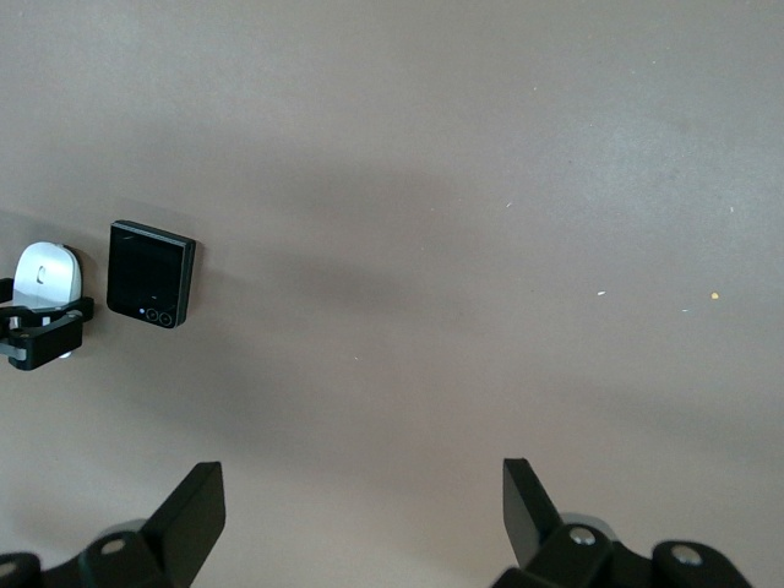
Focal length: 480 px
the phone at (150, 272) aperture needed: 7.6 centimetres
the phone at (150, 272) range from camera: 41.1 centimetres
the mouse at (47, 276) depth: 42.6 centimetres
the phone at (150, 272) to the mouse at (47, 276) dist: 10.3 centimetres
